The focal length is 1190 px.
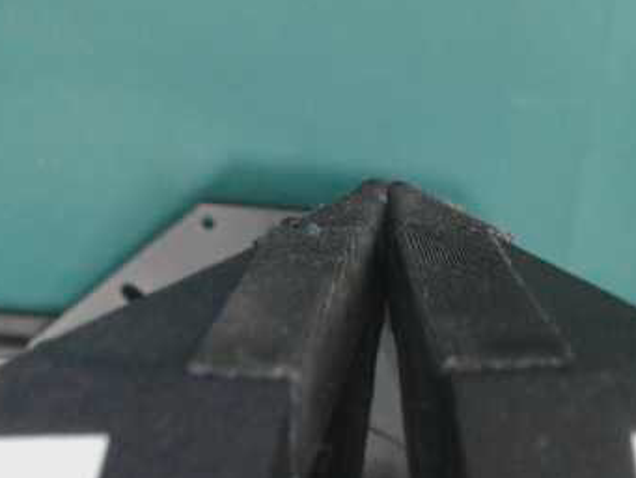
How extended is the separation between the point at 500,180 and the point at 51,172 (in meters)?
0.170

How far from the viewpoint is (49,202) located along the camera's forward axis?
45.7 cm

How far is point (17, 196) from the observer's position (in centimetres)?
45.6

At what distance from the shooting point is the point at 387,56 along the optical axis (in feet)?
1.418

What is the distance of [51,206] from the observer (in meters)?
0.458

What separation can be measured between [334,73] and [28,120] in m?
0.115

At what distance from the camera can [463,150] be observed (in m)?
0.444

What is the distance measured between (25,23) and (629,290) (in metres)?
0.251

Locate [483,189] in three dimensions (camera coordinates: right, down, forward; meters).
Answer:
(0.063, -0.019, 0.450)

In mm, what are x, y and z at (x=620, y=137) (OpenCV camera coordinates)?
(114, -38, 441)

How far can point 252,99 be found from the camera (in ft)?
1.444

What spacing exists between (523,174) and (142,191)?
0.145 meters

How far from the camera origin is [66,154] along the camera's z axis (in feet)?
1.475

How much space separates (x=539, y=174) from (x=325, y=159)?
8.2 cm

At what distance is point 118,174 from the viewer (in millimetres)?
452

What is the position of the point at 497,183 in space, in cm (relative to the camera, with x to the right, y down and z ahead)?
(6.8, -2.1, 44.9)

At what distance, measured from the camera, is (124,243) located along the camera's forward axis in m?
0.462

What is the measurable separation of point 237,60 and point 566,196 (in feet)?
0.441
